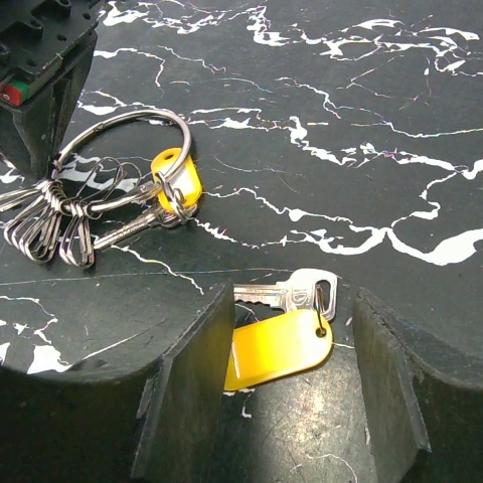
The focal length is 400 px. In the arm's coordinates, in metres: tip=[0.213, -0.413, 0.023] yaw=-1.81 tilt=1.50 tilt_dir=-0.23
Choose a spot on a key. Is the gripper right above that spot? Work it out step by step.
Key: pixel (293, 294)
Spot straight below the gripper: (291, 302)
Error right in the image ≈ 0.001 m
Error up in the image ≈ 0.003 m
Image right, in the arm's axes = (cos(yaw), sin(yaw)) = (cos(-1.81), sin(-1.81)) = (-0.237, -0.972)
Image up, in the arm's axes = (-sin(yaw), cos(yaw)) = (0.972, -0.237)
Move = error right × image right + error up × image up = 0.001 × (-0.237, -0.972) + 0.003 × (0.972, -0.237) = (0.003, -0.002) m
Goal = tip + move = (0.213, -0.413) + (0.003, -0.002) = (0.216, -0.415) m
Distance to move = √(0.003² + (-0.002)²) = 0.004 m
Lined up (within 0.02 m)? 0.004 < 0.02, so yes
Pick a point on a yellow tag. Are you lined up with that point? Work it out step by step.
Yellow tag: pixel (279, 346)
Spot straight below the gripper: (291, 302)
Error right in the image ≈ -0.004 m
Error up in the image ≈ -0.018 m
Image right, in the arm's axes = (cos(yaw), sin(yaw)) = (cos(-1.81), sin(-1.81)) = (-0.237, -0.972)
Image up, in the arm's axes = (-sin(yaw), cos(yaw)) = (0.972, -0.237)
Move = error right × image right + error up × image up = -0.004 × (-0.237, -0.972) + (-0.018) × (0.972, -0.237) = (-0.017, 0.008) m
Goal = tip + move = (0.213, -0.413) + (-0.017, 0.008) = (0.196, -0.405) m
Distance to move = √((-0.017)² + 0.008²) = 0.019 m
Lined up (within 0.02 m)? 0.019 < 0.02, so yes
